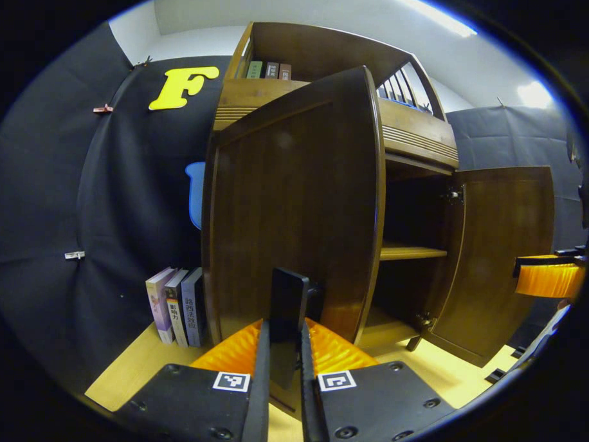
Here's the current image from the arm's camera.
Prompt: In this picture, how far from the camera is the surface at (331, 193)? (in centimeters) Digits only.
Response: 13.7

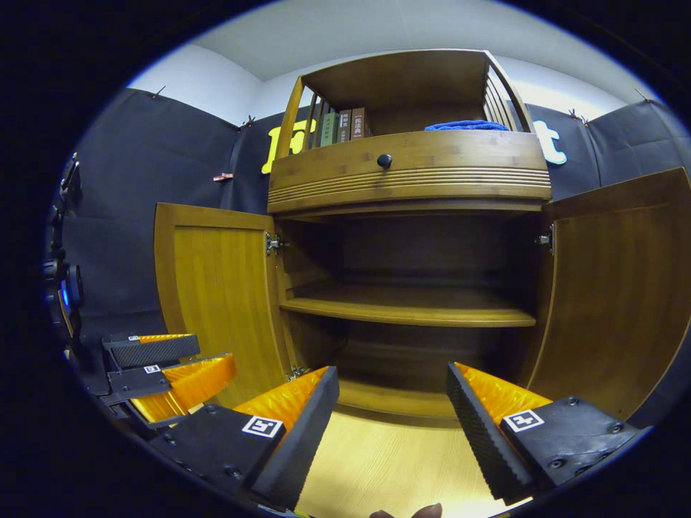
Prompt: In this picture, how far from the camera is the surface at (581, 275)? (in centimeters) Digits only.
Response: 17.7

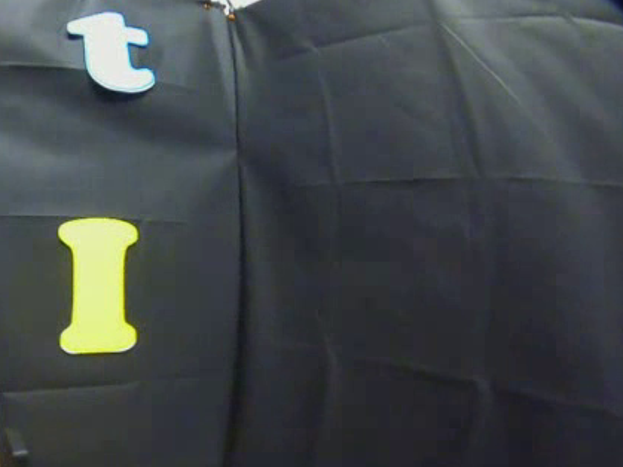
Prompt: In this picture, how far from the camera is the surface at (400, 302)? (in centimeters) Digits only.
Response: 84.8

